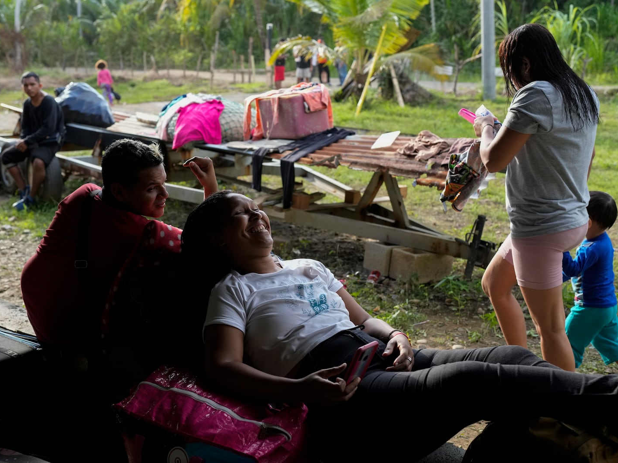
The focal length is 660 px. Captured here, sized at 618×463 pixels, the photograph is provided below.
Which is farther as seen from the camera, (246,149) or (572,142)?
(246,149)

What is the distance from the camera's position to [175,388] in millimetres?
2236

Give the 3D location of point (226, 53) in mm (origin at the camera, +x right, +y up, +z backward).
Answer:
(-3602, 7778, -28716)

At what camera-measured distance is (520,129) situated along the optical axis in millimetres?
2671

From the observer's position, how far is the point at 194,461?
6.89ft

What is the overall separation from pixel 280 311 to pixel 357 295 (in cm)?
271

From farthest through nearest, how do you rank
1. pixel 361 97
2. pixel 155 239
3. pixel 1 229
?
pixel 361 97 → pixel 1 229 → pixel 155 239

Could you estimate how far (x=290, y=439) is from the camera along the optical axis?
2088 millimetres

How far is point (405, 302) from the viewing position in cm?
490

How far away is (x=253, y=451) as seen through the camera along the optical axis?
6.60 ft

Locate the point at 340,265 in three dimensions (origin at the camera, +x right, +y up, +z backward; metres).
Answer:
(0.28, -0.30, -5.82)

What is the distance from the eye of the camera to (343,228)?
18.5 feet

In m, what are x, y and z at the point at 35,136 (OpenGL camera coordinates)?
(-3.10, 1.07, -7.47)

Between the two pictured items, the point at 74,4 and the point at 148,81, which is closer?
the point at 148,81

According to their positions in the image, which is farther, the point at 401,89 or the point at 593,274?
the point at 401,89

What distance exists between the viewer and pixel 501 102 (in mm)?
15317

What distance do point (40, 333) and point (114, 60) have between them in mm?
27896

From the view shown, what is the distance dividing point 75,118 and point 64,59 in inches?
890

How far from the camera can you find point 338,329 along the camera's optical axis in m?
2.36

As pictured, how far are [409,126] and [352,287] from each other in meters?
7.71

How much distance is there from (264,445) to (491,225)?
203 inches

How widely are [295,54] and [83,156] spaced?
27.1 ft

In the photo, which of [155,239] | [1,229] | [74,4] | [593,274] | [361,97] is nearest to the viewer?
[155,239]
